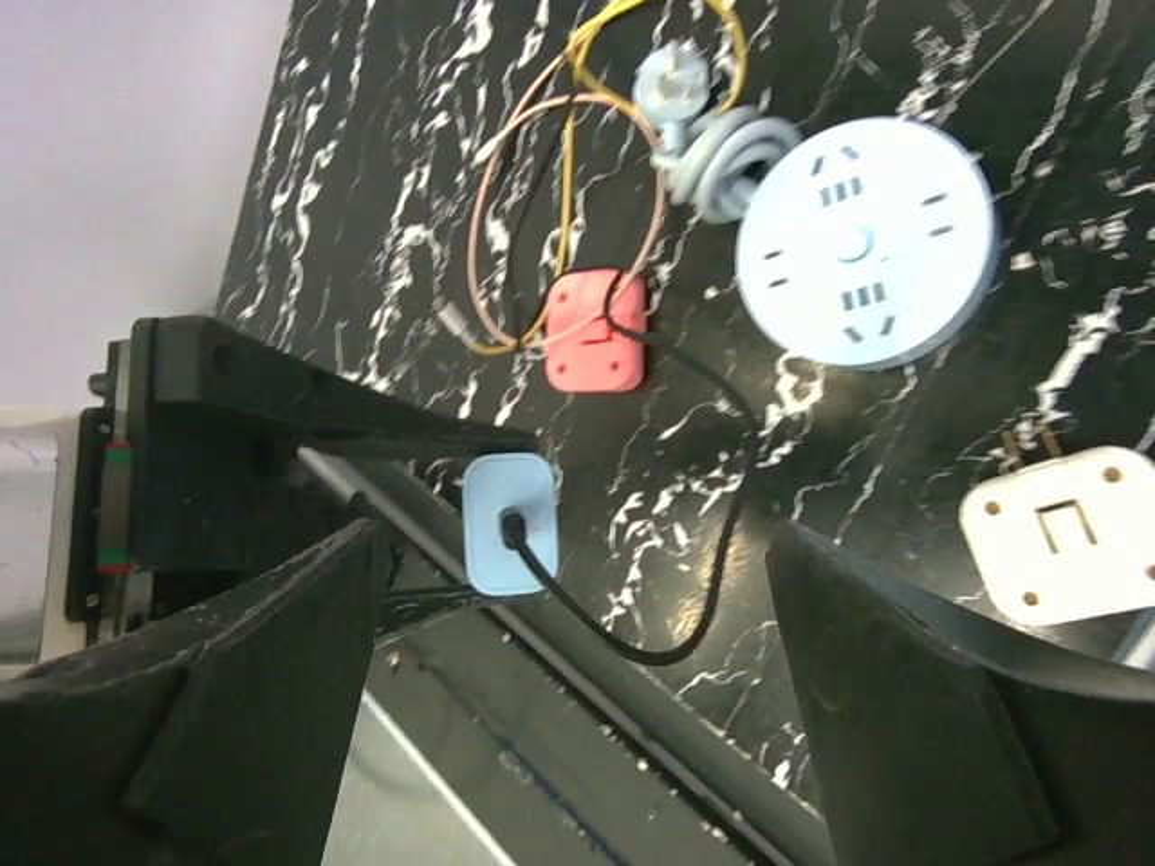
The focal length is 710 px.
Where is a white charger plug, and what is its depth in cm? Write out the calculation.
Pixel: (1056, 531)
Endpoints: (1051, 461), (1080, 619)
Size in the image = sqrt((1080 - 1051)^2 + (619 - 461)^2) = 161 px
True size: about 5.8 cm
Distance = focal length * true size / size in the image = 710 * 5.8 / 161 = 25.6 cm
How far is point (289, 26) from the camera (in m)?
0.589
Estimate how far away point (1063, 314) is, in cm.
27.1
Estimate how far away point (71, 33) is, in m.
0.545
